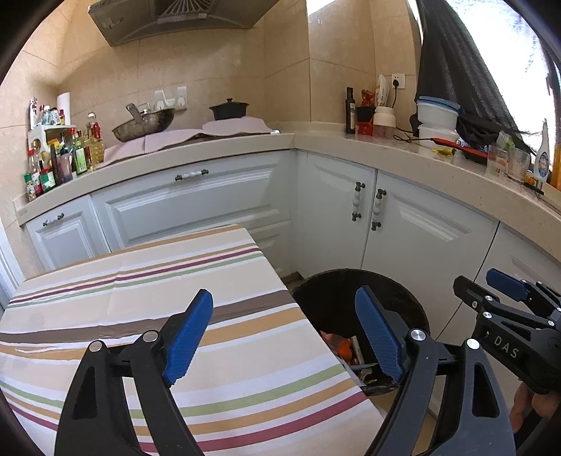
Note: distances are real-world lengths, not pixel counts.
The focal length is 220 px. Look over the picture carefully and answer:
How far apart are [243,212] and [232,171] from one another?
0.570ft

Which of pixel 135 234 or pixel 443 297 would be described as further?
pixel 135 234

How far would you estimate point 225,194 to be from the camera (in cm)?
76.4

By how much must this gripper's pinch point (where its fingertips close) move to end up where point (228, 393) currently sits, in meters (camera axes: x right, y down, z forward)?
(-0.056, 0.123, 0.038)

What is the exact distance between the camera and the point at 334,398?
161 millimetres

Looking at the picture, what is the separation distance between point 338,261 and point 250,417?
67.4 centimetres

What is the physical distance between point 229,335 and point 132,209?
0.634 meters

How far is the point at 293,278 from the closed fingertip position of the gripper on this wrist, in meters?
1.034

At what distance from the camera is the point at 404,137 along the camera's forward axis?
78.0 centimetres

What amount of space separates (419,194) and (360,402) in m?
0.431

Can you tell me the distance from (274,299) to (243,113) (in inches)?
35.75

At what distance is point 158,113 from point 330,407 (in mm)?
1006

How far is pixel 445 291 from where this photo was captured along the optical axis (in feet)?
1.284

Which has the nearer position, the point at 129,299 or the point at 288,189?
the point at 129,299

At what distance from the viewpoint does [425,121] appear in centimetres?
59.4

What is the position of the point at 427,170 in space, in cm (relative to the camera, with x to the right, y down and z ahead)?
(29.1, -13.3, 35.1)

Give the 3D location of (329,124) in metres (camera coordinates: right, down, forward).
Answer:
(0.213, -0.513, 0.886)

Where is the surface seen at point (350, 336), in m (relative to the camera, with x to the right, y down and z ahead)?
(0.158, 0.239, 0.451)

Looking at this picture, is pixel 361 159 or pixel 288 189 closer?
pixel 361 159

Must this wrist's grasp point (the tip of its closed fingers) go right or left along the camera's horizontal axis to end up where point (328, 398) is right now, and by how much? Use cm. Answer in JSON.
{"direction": "right", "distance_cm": 4.4}

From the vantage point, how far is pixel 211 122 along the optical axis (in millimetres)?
795

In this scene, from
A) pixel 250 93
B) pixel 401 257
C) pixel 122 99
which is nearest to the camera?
pixel 401 257

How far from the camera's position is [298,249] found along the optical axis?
103.6 centimetres

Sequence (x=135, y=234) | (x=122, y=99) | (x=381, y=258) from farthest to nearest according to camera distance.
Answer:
(x=122, y=99) → (x=135, y=234) → (x=381, y=258)

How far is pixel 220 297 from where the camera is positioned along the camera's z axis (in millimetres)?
292

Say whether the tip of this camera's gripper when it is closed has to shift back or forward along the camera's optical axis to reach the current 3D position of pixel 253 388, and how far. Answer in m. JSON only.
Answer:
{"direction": "forward", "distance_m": 0.045}

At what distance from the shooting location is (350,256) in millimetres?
699
